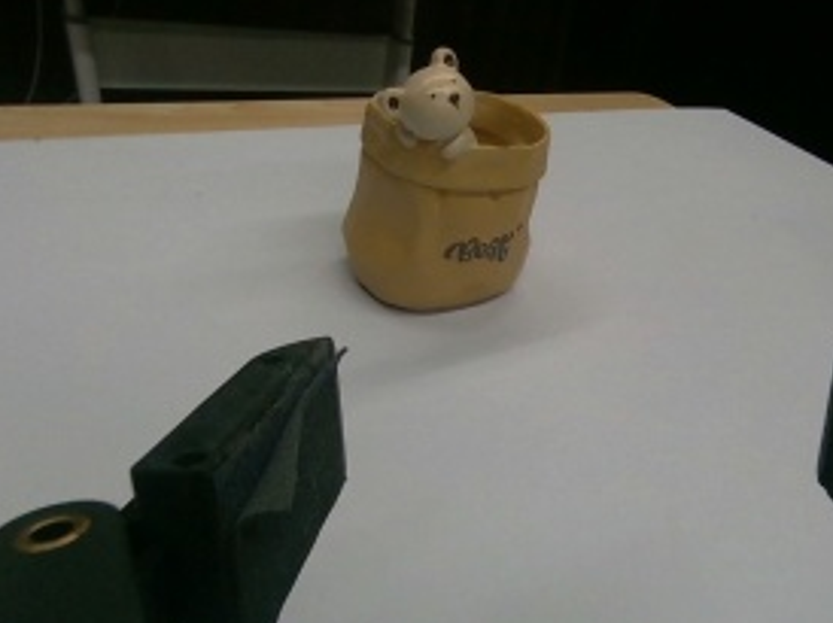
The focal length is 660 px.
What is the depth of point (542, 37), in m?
1.797
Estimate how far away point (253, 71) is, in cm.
159.6
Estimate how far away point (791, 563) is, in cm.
22.5
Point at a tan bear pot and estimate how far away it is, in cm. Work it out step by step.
Pixel: (439, 214)
Endpoints: (358, 184), (528, 215)
Span in the image = √((528 − 358)² + (215 − 184)²) = 173 px
Physical span ≈ 7.3 cm
Depth = focal length × physical span ÷ span in the image = 660 × 7.3 ÷ 173 = 27.8 cm
